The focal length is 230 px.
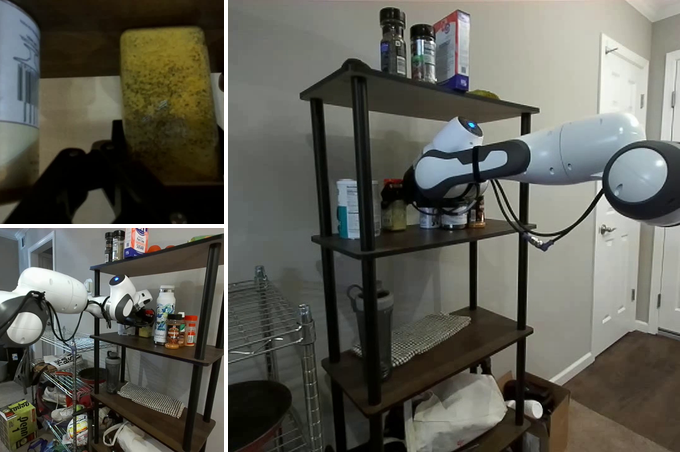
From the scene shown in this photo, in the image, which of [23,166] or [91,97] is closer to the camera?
[23,166]

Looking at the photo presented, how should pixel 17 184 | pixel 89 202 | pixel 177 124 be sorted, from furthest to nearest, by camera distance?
1. pixel 89 202
2. pixel 177 124
3. pixel 17 184

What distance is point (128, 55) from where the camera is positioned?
144 millimetres

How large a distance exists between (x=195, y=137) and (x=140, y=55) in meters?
0.06

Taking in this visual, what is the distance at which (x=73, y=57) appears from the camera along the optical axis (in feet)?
0.64

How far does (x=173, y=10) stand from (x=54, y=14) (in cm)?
7.3

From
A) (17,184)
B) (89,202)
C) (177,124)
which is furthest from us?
(89,202)

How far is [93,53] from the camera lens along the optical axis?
0.621 feet

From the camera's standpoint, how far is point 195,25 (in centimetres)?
15.6

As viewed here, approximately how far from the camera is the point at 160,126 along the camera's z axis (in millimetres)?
130

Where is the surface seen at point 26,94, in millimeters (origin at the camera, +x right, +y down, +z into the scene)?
(-44, -9, 119)

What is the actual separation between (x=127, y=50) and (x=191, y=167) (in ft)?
0.26

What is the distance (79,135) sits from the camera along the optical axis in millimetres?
335

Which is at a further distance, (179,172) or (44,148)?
(44,148)

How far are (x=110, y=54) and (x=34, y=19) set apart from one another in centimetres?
6.9

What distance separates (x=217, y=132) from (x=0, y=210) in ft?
0.98

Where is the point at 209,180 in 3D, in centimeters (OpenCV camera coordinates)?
(5.3, 3.7, 12.2)

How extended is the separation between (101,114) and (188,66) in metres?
0.22

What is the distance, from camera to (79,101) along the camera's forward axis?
344 mm

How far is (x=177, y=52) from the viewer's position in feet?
0.45

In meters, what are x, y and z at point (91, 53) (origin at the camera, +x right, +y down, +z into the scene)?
(-0.017, -0.048, 0.190)

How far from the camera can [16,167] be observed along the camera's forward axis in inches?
4.16
